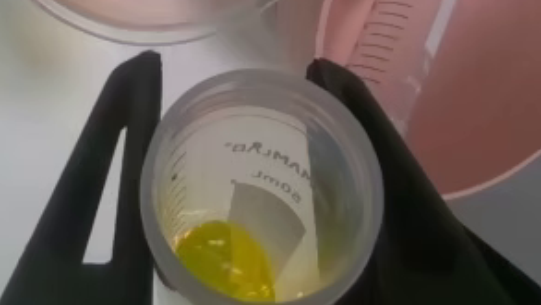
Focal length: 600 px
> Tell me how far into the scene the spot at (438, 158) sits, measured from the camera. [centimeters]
I'd say 26.3 cm.
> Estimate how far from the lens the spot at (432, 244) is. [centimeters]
8.3 cm from the camera.
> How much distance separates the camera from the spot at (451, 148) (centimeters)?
About 26.7 cm.
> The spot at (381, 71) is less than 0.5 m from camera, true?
yep
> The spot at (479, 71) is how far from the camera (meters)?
The spot at (479, 71) sits about 0.283 m away.
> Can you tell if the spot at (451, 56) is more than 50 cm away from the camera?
nope
